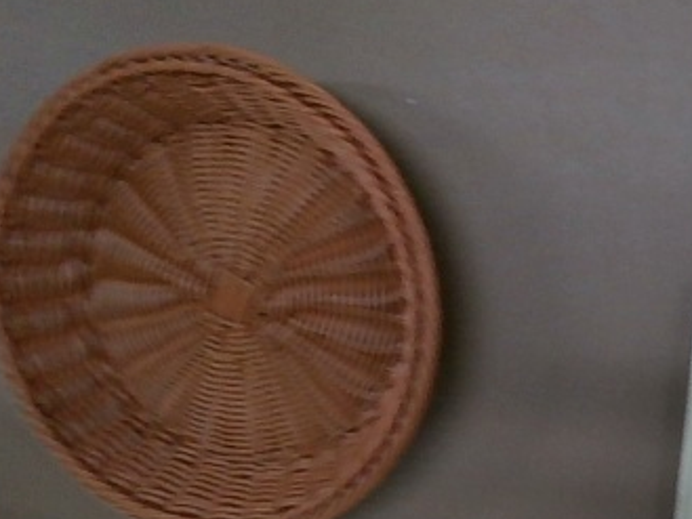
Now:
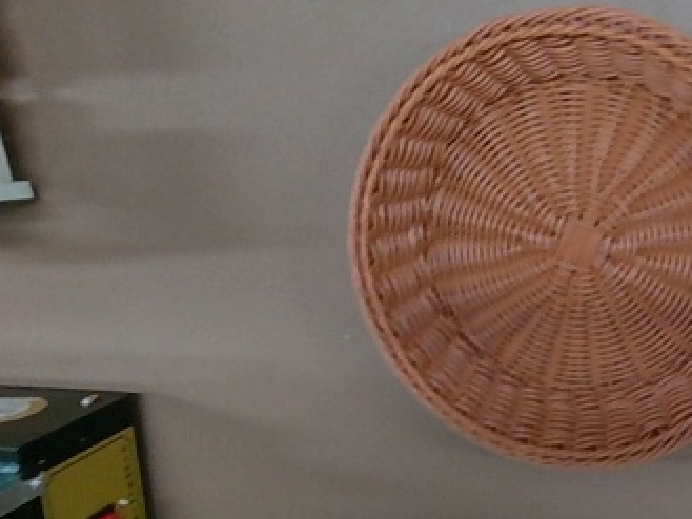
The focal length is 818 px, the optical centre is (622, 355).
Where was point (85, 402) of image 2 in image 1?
out of view
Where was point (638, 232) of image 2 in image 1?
[293, 291]
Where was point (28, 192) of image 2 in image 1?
out of view
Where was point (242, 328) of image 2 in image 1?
out of view
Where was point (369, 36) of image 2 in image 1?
[50, 60]
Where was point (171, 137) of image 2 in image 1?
out of view
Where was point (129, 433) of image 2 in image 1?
out of view
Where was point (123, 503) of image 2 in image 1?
out of view
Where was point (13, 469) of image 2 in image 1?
out of view
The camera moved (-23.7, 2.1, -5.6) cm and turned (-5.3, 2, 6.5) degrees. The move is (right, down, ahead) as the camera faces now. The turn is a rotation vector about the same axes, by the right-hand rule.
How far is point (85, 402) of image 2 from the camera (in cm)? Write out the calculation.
Same point in image 1: out of view, so can't triangulate
Estimated depth ≈ 59.3 cm
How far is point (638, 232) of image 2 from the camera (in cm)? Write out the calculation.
Same point in image 1: (293, 291)
Lens distortion: small
With the camera's turn undone = (293, 291) rotated by (5.3, -2, -6.5) degrees = (246, 253)
Shift in x = 246 - 638 = -392 px
Pixels from centre = 246 - 622 = -376 px
Depth = (focal length × move right - pixels from centre × move ahead) / shift = (818 × (-23.7) - (-376) × (-5.6)) / (-392) = (-19386.6 - 2105.6) / (-392) = -21492.2 / (-392) = 54.8 cm
